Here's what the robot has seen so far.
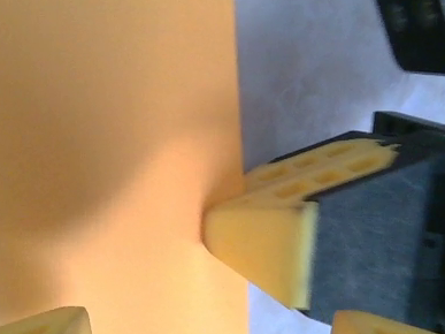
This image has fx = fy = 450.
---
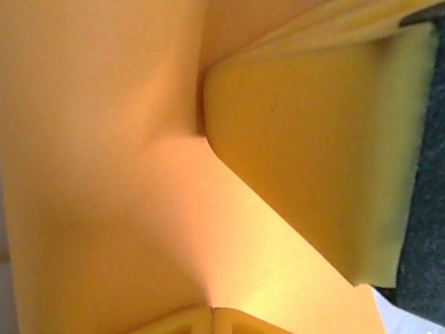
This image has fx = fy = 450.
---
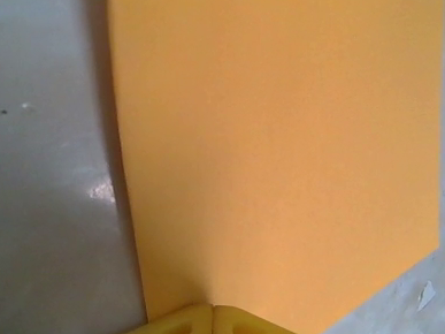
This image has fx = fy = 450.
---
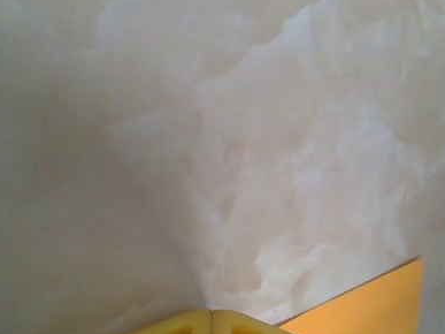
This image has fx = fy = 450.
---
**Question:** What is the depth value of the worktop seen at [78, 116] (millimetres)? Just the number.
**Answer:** 71

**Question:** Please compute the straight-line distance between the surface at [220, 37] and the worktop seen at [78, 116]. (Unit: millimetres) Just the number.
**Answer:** 33

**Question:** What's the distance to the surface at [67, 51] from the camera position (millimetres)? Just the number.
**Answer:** 69

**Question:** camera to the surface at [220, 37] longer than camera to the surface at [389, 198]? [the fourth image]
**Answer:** no

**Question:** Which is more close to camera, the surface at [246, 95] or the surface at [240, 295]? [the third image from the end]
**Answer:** surface at [246, 95]

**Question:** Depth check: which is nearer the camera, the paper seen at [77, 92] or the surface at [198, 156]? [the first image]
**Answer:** paper seen at [77, 92]

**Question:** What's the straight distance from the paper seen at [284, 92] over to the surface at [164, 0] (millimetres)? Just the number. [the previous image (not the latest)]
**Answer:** 32

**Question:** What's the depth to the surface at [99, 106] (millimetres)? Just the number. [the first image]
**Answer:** 127

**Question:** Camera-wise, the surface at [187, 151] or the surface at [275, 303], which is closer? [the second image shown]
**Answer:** surface at [187, 151]

